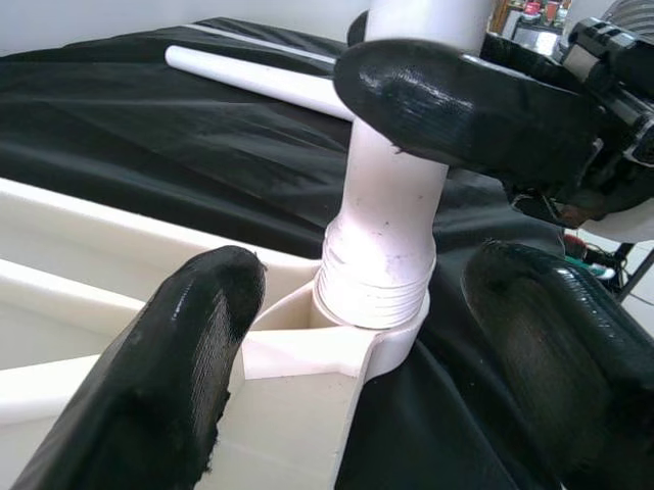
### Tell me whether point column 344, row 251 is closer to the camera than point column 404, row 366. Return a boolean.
true

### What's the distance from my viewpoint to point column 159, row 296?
roughly 0.072 m

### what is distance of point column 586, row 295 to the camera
roughly 0.067 m

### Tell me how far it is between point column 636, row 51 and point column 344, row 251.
roughly 0.130 m

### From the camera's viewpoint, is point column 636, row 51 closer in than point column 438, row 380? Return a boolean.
true

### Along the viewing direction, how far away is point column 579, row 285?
roughly 0.069 m

